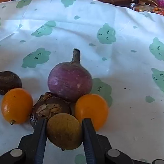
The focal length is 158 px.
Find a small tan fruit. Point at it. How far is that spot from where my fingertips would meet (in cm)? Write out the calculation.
Where the fingertips would meet: pixel (64, 125), depth ≈ 12.9 cm
Small tan fruit: pixel (64, 130), depth ≈ 10.7 cm
Ahead = object depth - fingertip depth = 10.7 - 12.9 = -2.2 cm
Right of the fingertips ≈ 0.0 cm
Down from the fingertips ≈ -0.2 cm
Total distance = sqrt(ahead^2 + right^2 + down^2) = sqrt((-2.2)^2 + 0.0^2 + (-0.2)^2) = 2.2 cm
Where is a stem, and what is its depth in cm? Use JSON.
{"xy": [76, 55], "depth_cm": 18.6}
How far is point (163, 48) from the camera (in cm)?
29.1
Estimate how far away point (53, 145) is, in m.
0.15
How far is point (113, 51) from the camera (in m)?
0.28
